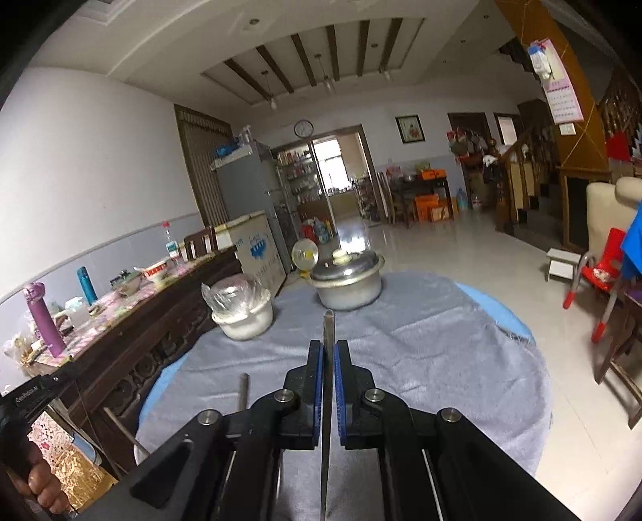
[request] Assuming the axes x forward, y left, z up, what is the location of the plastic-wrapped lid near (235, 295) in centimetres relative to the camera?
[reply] 60.9, 23.3, -3.4
